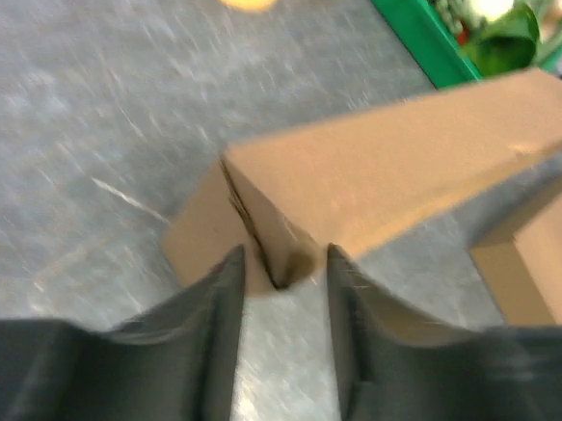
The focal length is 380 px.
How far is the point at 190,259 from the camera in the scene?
0.831 ft

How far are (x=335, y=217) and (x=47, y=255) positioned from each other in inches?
9.20

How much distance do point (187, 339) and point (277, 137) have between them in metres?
0.102

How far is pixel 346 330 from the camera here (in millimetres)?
118

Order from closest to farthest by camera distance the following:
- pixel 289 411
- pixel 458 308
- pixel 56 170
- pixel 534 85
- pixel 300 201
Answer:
pixel 300 201 → pixel 534 85 → pixel 56 170 → pixel 289 411 → pixel 458 308

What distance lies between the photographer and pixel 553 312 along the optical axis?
386mm

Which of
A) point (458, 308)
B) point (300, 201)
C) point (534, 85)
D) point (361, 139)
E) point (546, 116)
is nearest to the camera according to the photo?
point (300, 201)

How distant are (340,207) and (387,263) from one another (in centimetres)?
27.0

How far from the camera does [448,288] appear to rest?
1.370 feet

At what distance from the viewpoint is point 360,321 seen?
9.6cm

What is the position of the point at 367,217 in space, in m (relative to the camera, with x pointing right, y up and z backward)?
(0.034, -0.003, -0.146)

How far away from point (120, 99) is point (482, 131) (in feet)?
0.926

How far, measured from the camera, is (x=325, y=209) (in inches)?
5.60

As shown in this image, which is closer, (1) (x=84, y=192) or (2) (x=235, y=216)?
(2) (x=235, y=216)

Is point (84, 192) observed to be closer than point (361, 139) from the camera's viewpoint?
No

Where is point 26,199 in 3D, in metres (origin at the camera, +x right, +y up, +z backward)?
(-0.187, 0.008, -0.279)

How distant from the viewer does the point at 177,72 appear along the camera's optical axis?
354 mm

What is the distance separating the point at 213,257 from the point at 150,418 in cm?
14.7

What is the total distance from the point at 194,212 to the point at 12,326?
168 mm

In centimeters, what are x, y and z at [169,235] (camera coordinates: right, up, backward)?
(-8.0, -1.8, -27.4)

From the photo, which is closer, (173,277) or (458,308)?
(173,277)

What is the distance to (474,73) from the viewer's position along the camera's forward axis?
0.438m

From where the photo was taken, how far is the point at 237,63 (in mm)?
383
